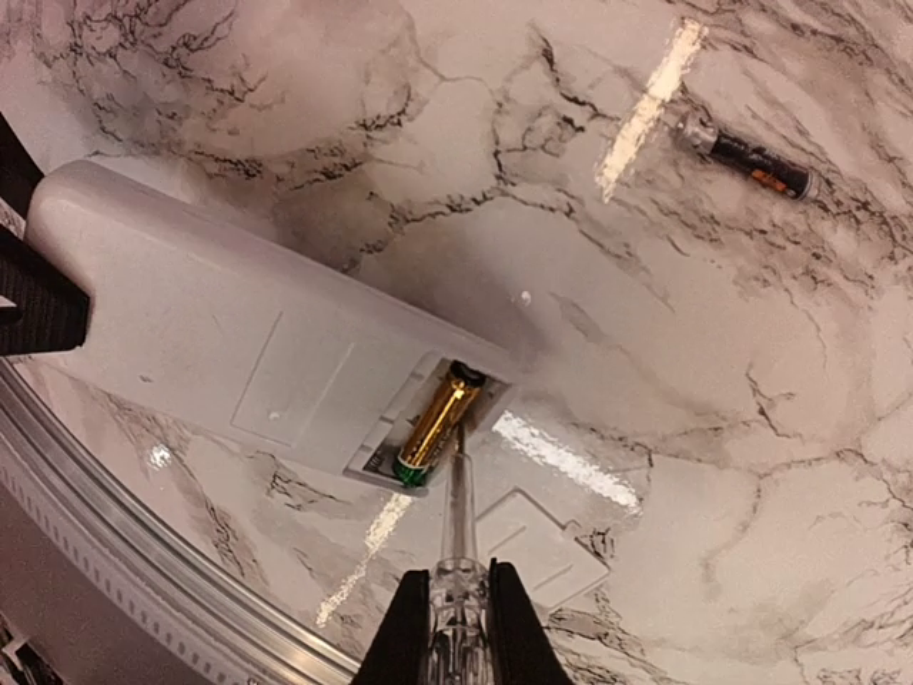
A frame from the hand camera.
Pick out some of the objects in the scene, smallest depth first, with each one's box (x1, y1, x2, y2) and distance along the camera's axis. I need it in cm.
black battery: [678, 113, 817, 200], 10.3 cm
gold battery: [398, 362, 486, 470], 12.8 cm

